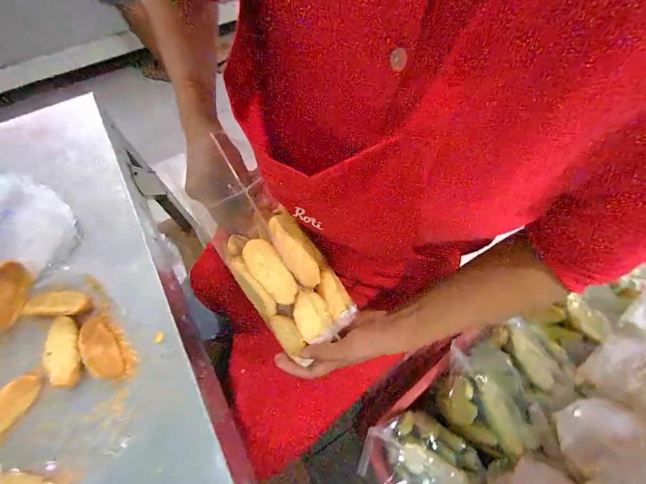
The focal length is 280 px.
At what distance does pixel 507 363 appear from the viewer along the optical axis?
448 mm

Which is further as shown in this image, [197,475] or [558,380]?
[197,475]

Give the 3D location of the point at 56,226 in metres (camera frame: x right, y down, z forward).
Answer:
(-0.433, -0.025, 0.461)

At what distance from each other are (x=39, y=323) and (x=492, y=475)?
0.649 m

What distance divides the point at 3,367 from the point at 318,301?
451mm

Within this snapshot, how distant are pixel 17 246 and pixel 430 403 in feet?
2.226

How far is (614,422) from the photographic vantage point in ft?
1.099

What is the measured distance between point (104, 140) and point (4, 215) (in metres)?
0.227

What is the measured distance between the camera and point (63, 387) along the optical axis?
1.175 ft

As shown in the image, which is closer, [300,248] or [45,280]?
[300,248]

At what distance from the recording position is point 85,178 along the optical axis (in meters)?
0.536

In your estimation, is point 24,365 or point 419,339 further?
point 24,365

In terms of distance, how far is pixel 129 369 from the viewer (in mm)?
370

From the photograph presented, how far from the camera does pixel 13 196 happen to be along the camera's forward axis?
47.5cm

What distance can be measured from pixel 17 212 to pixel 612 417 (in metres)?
0.888

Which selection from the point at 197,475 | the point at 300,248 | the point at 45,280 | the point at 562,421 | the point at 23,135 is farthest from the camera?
the point at 23,135

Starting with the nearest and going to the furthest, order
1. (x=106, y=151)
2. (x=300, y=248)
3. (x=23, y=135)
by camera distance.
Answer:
(x=300, y=248) < (x=106, y=151) < (x=23, y=135)

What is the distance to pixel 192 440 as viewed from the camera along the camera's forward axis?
0.497 m

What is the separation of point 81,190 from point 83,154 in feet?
0.269

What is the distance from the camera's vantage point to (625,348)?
0.391 meters

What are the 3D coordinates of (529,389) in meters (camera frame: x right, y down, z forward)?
(0.311, 0.223, 0.427)

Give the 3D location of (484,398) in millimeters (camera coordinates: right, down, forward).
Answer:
(234, 226, 409)

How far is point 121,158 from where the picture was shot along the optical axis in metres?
0.549
